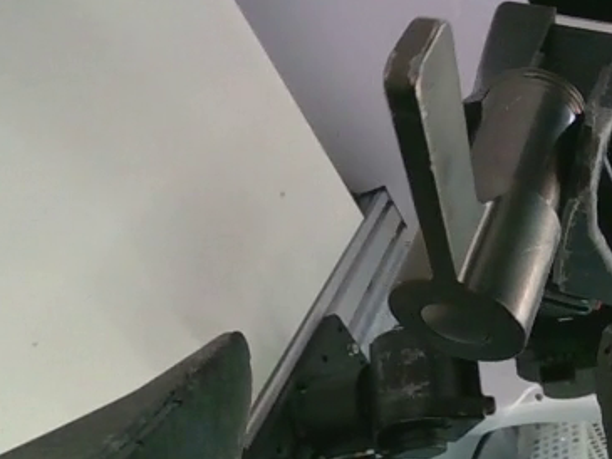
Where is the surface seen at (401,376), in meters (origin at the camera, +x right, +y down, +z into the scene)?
(0.064, 0.097, 0.468)

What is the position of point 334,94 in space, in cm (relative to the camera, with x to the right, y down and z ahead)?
(3.3, -13.9, 75.7)

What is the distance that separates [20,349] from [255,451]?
0.17 metres

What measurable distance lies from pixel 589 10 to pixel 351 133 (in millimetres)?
508

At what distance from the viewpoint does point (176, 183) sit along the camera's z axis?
54.0cm

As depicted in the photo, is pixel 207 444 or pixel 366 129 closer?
pixel 207 444

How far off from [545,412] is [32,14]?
16.47 inches

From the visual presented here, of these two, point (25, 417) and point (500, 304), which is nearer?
point (500, 304)

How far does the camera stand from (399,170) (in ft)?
2.56

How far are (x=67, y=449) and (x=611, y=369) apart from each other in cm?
9.2

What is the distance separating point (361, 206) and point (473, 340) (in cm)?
63.9

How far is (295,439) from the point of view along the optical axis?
0.53 m

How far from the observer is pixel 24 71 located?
1.534 feet

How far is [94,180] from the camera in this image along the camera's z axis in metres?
0.48

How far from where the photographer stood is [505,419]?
47.3 centimetres

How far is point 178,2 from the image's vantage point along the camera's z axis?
61.3 centimetres

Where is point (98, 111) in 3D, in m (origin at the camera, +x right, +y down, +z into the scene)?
(-0.132, -0.076, 0.503)

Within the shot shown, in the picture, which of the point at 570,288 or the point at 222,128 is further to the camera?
the point at 222,128

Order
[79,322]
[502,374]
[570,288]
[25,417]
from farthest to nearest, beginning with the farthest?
[502,374] → [79,322] → [25,417] → [570,288]

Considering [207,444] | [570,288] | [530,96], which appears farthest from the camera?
[570,288]

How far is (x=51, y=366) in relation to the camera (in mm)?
414

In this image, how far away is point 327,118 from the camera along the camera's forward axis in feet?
2.54

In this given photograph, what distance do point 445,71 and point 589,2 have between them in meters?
0.20
